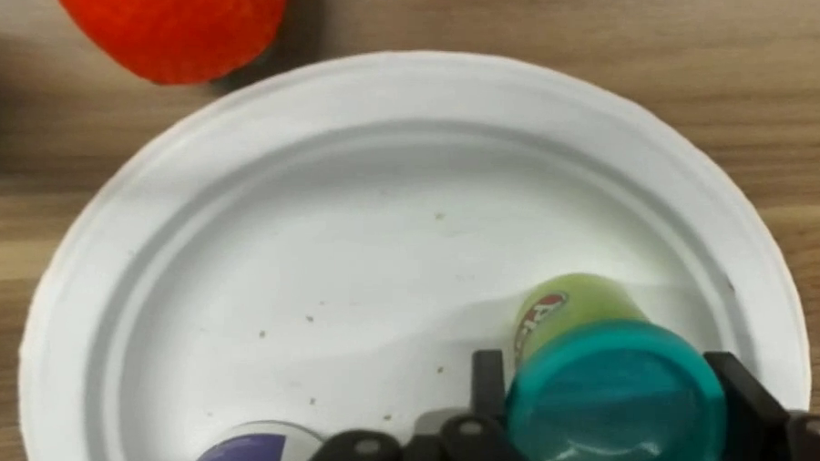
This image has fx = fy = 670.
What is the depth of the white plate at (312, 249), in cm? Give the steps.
True span ≈ 19.4 cm
Opposite edges: (20, 398), (733, 184)
Apparent span = √((733 - 20)² + (398 - 184)²) = 744 px
Depth = focal length · true span / apparent span = 670 · 19.4 / 744 = 17.5 cm
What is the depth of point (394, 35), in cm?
16.6
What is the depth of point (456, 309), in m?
0.194
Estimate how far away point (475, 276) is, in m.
0.190
